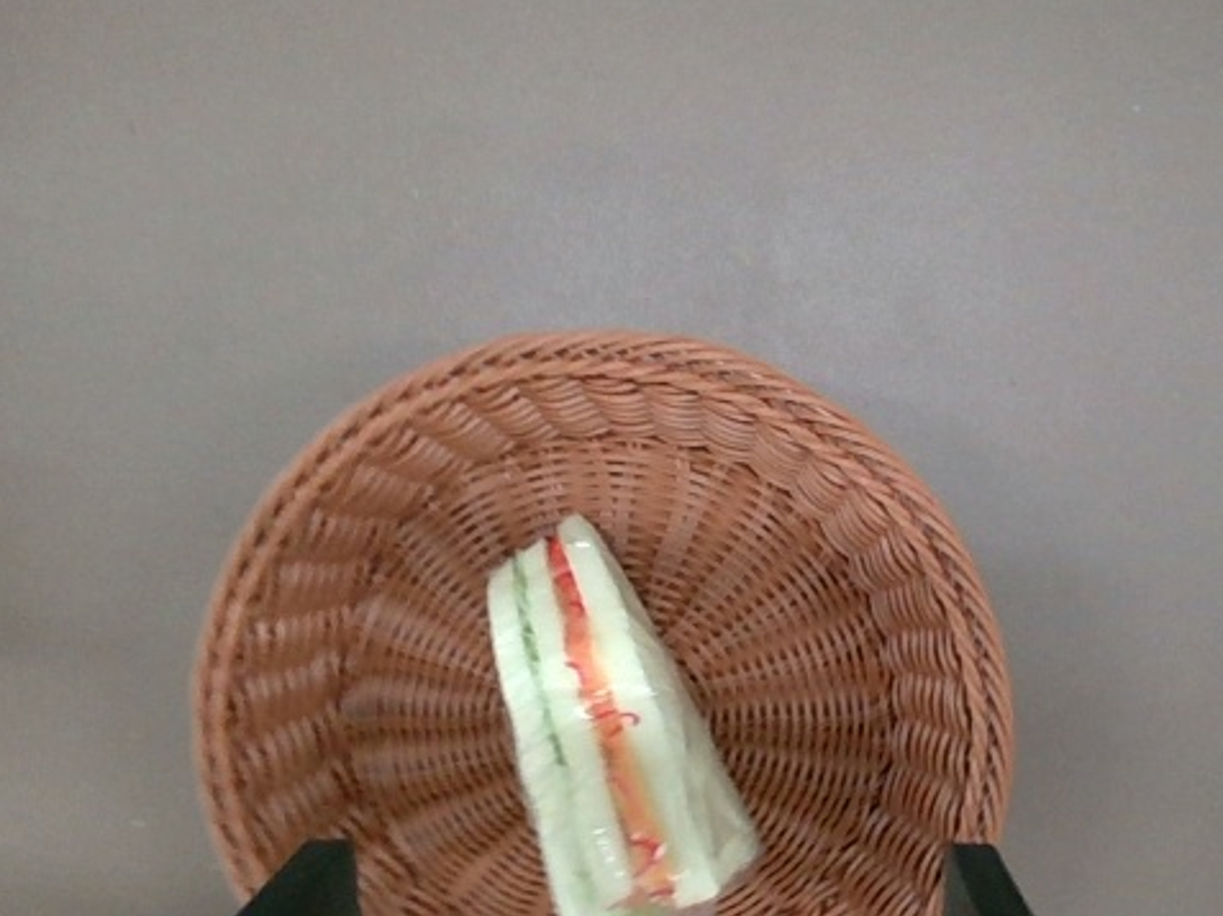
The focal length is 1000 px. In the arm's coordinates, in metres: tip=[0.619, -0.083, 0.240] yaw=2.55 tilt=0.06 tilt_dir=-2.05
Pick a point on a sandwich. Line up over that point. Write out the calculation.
Sandwich: pixel (603, 745)
Where the gripper would land: (702, 615)
Error right in the picture ≈ -0.029 m
Error up in the picture ≈ -0.027 m
Picture right, in the arm's axes = (cos(yaw), sin(yaw)) = (cos(2.55), sin(2.55)) = (-0.830, 0.558)
Picture up, in the arm's axes = (-sin(yaw), cos(yaw)) = (-0.558, -0.830)
Move = error right × picture right + error up × picture up = -0.029 × (-0.830, 0.558) + (-0.027) × (-0.558, -0.830) = (0.039, 0.006) m
Target = tip + move = (0.619, -0.083) + (0.039, 0.006) = (0.658, -0.077) m
Distance to move = √(0.039² + 0.006²) = 0.039 m
Already lined up (within 0.02 m)? 0.039 ≥ 0.02, so no
